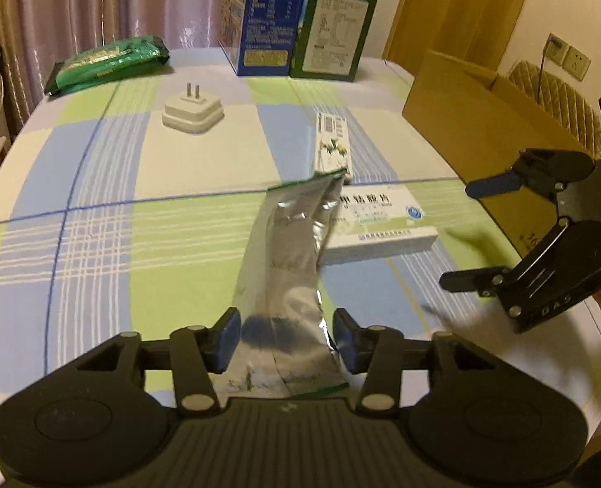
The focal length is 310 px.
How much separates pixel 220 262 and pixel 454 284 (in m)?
0.179

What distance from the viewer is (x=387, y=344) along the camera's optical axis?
90 millimetres

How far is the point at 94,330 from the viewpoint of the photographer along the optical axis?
0.176 metres

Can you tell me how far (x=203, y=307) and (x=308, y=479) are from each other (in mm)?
183

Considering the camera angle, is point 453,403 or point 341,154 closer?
point 453,403

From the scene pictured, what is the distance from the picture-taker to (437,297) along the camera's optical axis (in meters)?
0.253

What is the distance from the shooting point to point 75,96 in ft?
1.147

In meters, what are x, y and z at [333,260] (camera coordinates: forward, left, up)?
(0.253, -0.027, -0.013)

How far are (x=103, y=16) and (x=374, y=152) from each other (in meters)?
1.312

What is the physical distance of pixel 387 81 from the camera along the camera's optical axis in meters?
0.577

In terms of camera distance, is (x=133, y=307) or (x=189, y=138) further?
(x=189, y=138)

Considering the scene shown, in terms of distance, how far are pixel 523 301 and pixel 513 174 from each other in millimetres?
131

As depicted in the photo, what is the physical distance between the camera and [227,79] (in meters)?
0.440

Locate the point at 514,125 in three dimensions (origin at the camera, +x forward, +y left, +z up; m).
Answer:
(0.280, -0.255, 0.138)

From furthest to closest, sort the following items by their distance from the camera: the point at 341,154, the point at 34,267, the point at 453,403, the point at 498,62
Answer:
1. the point at 498,62
2. the point at 341,154
3. the point at 34,267
4. the point at 453,403

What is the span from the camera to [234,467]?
0.042 m

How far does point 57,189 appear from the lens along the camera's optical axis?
241mm

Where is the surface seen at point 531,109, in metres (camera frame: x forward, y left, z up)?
(0.400, -0.421, 0.241)

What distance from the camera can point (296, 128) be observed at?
0.378 m

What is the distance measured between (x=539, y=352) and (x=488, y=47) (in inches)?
38.36

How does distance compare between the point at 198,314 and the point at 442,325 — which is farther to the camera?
the point at 442,325

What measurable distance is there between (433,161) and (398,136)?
6.4cm

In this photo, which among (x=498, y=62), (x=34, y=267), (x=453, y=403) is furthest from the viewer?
(x=498, y=62)
